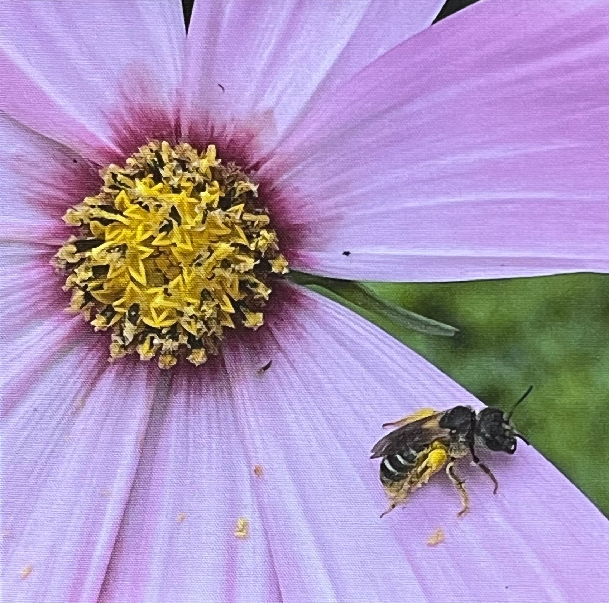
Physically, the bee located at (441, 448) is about 11 millimetres in length.
